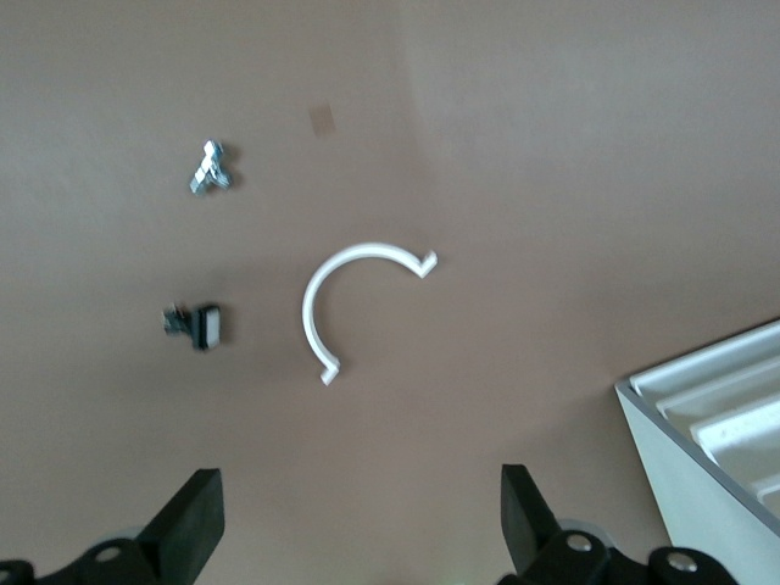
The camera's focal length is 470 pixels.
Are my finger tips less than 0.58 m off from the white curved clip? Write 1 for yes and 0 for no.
1
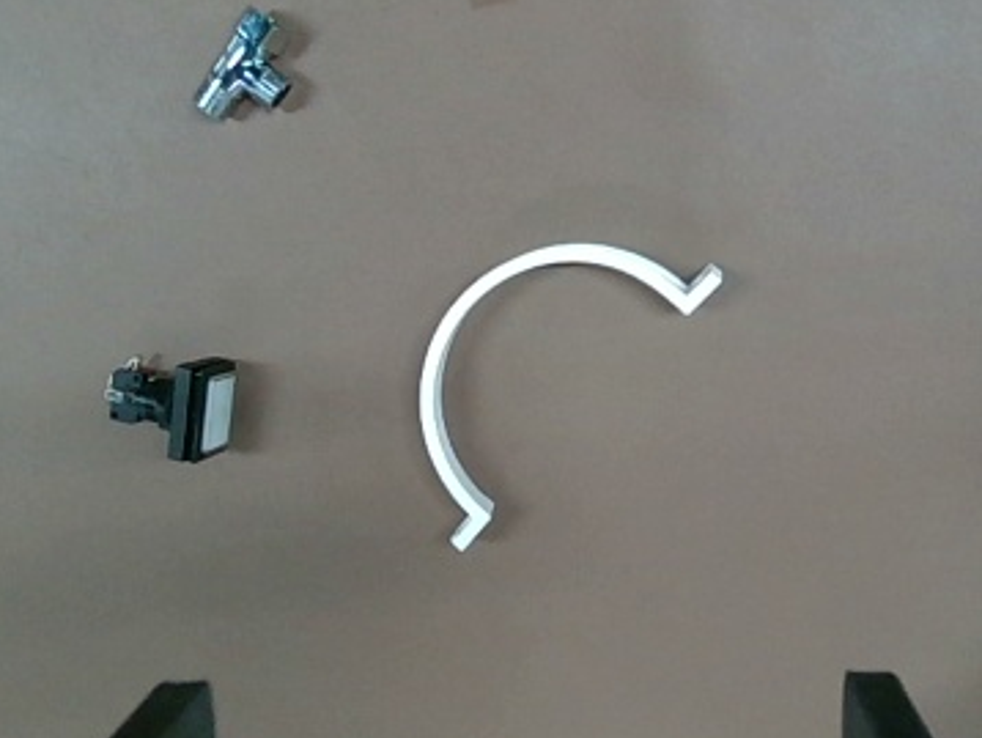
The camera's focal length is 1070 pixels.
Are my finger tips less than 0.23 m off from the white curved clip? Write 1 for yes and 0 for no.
0
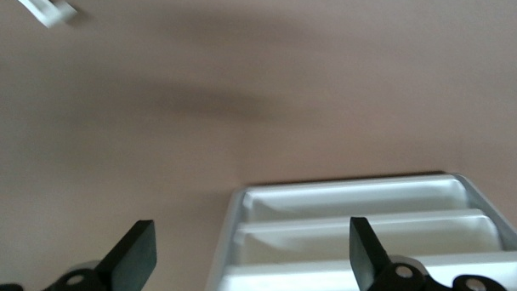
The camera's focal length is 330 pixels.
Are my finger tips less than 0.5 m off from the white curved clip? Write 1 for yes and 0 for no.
1
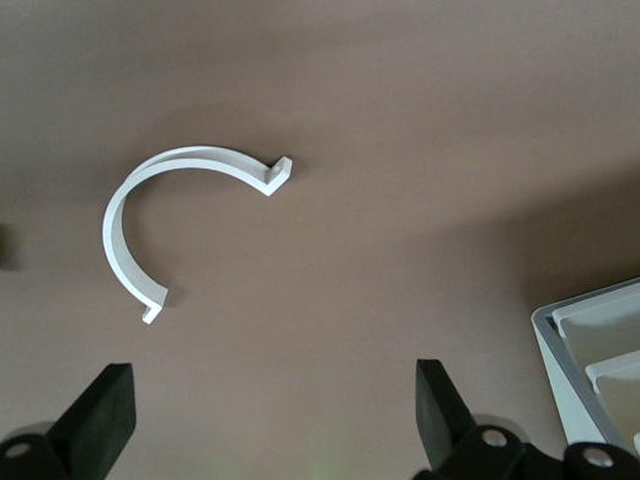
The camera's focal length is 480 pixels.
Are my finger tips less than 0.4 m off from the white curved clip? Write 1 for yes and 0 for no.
1
